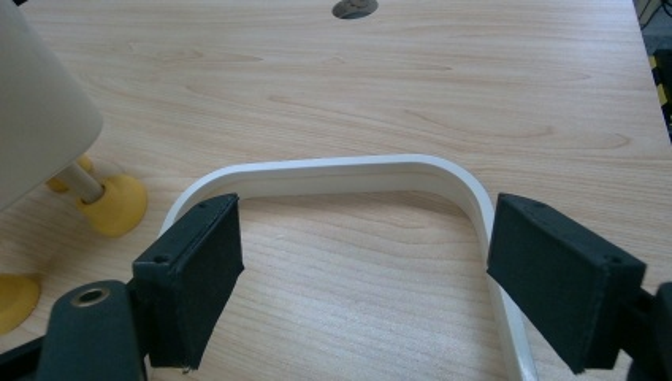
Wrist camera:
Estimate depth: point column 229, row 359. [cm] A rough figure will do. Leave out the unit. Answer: 17
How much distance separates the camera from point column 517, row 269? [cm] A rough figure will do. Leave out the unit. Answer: 9
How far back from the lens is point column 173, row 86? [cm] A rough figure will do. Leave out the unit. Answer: 33
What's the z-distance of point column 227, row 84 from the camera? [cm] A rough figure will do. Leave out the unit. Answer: 32
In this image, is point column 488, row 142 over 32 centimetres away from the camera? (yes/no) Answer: no
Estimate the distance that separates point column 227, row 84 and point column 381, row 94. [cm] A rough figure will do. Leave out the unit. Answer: 14
